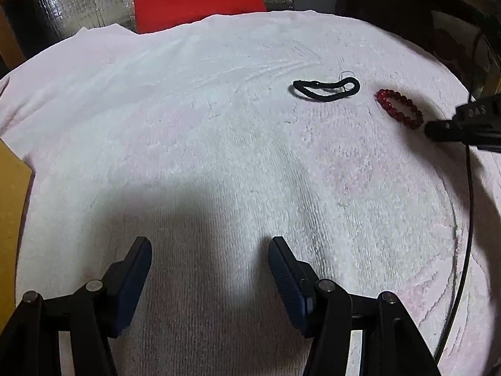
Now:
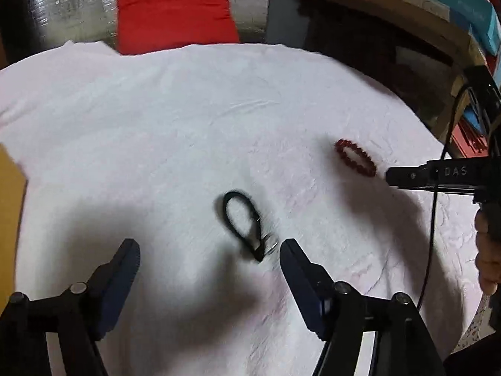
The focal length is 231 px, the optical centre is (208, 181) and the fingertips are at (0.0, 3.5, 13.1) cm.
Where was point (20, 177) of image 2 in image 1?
[25, 170]
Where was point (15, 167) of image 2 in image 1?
[19, 161]
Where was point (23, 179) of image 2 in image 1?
[28, 172]
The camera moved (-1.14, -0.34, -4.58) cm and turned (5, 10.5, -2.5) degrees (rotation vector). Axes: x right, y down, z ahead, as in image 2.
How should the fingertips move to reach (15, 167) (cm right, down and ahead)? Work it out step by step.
Match in image 1: (19, 161)
Lens distortion: significant, but it mostly cancels in the depth
Without the rotation = (19, 161) rotated by (-5, -10.5, 2.5) degrees = (-63, 168)
Disparity in x = -63 - 15 = -78 px
Pixels from centre = -63 - 208 = -271 px
Depth = (focal length · move right - pixels from centre · move ahead) / disparity = (231 · (-1.14) - (-271) · (-4.58)) / (-78) = (-263.34 - 1241.18) / (-78) = -1504.52 / (-78) = 19.3 cm
Right of the camera ≈ -21.9 cm
Down from the camera ≈ -1.6 cm
From the fingertips = (right, down, depth) - fingertips = (-21.9, -1.6, 19.3) - (0.0, 3.5, 13.1) = (-21.9, -5.1, 6.2) cm
Between the fingers? no
